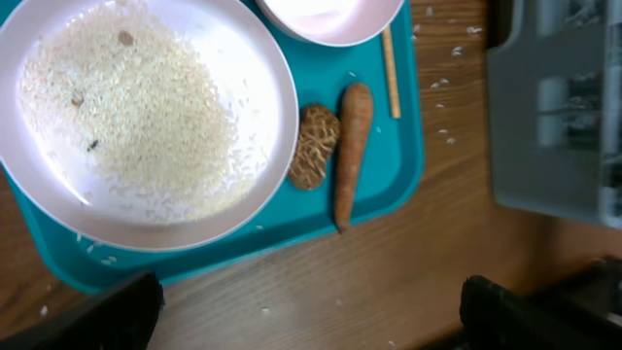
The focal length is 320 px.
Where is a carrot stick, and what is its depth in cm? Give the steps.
Position in the image: (357, 105)
Edges: (349, 220), (359, 83)
Size in the image = √((359 − 349)² + (220 − 83)²) = 137 px
Real size ≈ 11.5 cm
Distance = focal length × real size / size in the image = 320 × 11.5 / 137 = 26.9 cm
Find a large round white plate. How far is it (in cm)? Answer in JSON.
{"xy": [234, 43], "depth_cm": 23.0}
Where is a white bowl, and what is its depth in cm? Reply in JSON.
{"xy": [337, 23], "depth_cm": 25.0}
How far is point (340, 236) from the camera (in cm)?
29.6
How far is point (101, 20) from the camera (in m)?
0.20
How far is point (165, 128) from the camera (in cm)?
22.4
